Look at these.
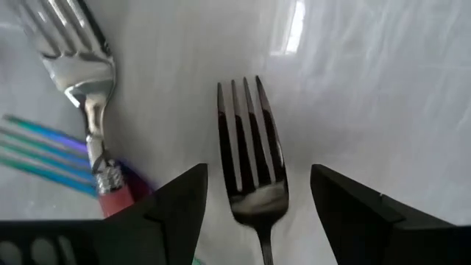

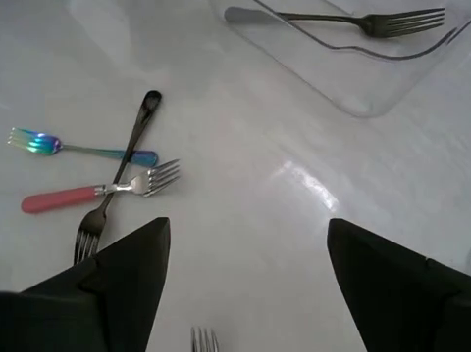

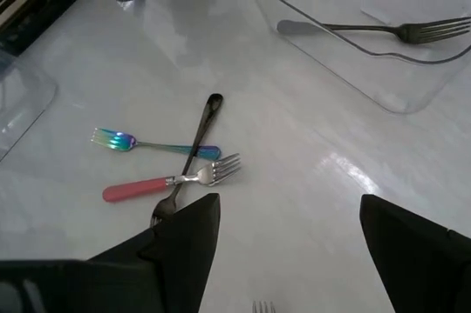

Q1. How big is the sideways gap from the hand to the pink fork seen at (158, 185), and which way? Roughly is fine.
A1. 14 cm to the left

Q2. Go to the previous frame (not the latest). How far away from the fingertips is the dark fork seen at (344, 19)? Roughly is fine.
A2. About 30 cm

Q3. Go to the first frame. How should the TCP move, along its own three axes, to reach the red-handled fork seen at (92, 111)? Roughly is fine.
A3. 7 cm to the left, then 3 cm up, then 0 cm forward

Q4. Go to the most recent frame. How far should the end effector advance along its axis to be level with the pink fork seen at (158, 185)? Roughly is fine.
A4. About 21 cm

